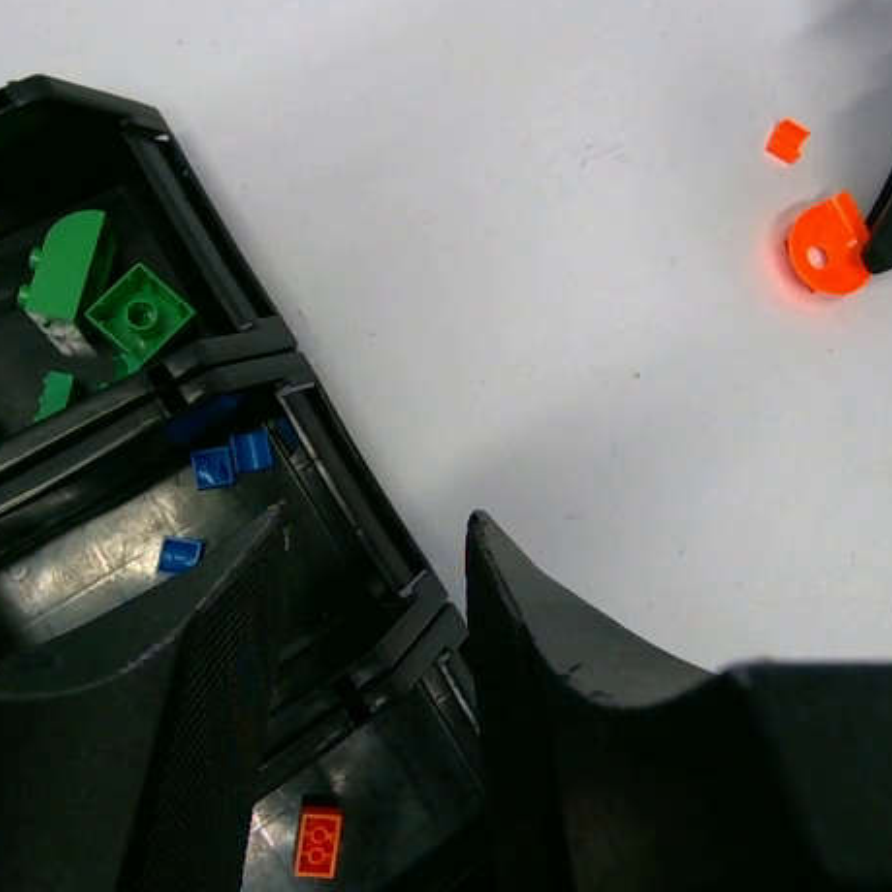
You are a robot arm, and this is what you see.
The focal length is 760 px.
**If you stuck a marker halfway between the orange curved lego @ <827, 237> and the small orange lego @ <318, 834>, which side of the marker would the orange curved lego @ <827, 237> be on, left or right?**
right

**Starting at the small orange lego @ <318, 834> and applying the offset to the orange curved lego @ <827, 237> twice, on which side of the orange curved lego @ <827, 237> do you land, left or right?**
right

